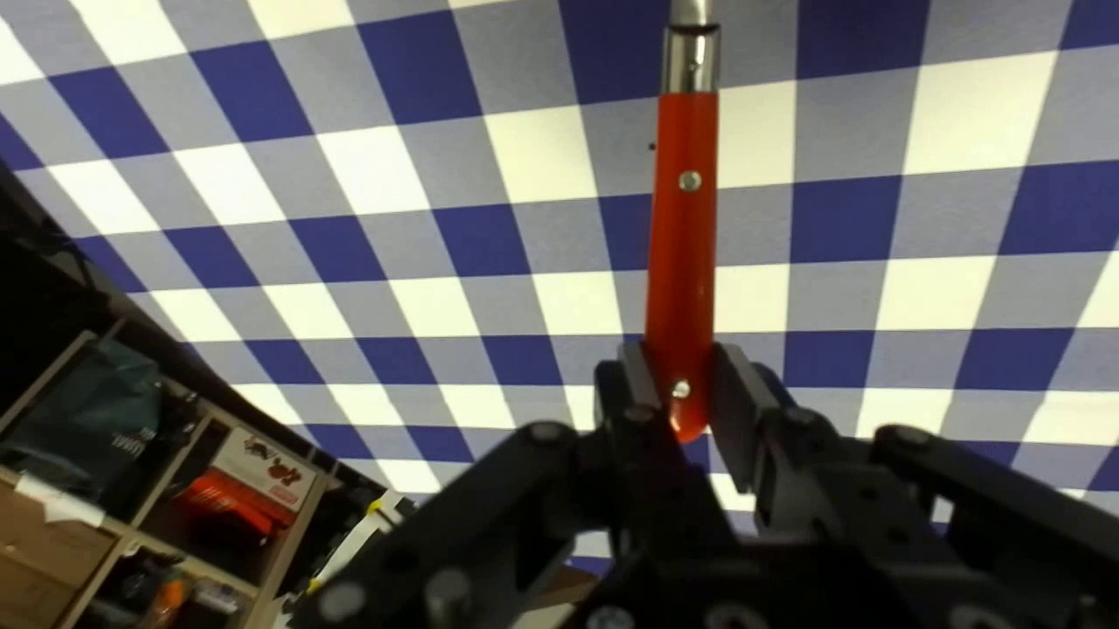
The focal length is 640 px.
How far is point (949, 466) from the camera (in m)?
0.114
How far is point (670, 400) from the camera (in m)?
0.160
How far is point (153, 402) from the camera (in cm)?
150.8
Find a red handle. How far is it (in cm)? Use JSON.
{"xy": [683, 252], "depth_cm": 15.4}
